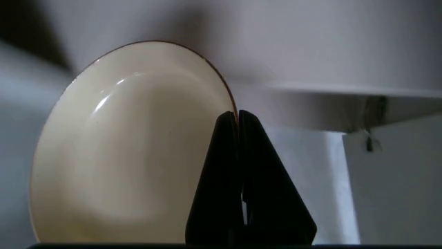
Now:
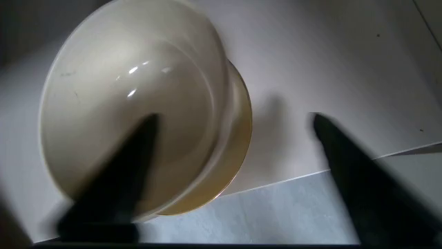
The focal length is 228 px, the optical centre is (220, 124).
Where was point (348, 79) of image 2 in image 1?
[421, 19]
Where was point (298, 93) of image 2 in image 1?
[373, 18]
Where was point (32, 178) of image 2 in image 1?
[92, 17]
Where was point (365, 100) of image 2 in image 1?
[428, 40]
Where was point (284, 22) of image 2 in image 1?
out of view
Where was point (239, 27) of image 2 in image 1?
out of view
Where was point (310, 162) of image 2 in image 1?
[362, 74]
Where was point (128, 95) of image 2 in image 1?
out of view
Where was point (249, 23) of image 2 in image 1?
out of view
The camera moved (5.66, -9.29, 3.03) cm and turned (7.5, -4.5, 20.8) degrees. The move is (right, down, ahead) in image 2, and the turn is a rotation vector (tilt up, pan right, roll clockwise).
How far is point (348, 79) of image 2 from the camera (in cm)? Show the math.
Same point in image 1: (421, 19)
Lens distortion: small
With the camera's turn undone = (421, 19) rotated by (-7.5, 4.5, -20.8) degrees = (392, -19)
Parallax in y = -19 - 79 = -98 px
Pixels from centre = -19 - 124 = -143 px
Depth = (focal length * move down - pixels from centre * move ahead) / parallax = (228 * (-9.29) - (-143) * 3.03) / (-98) = (-2118.12 - (-433.29)) / (-98) = -1684.83 / (-98) = 17.2 cm
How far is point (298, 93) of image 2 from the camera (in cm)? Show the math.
Same point in image 1: (373, 18)
Lens distortion: small
With the camera's turn undone = (373, 18) rotated by (-7.5, 4.5, -20.8) degrees = (346, -1)
Parallax in y = -1 - 93 = -94 px
Pixels from centre = -1 - 124 = -125 px
Depth = (focal length * move down - pixels from centre * move ahead) / parallax = (228 * (-9.29) - (-125) * 3.03) / (-94) = (-2118.12 - (-378.75)) / (-94) = -1739.37 / (-94) = 18.5 cm
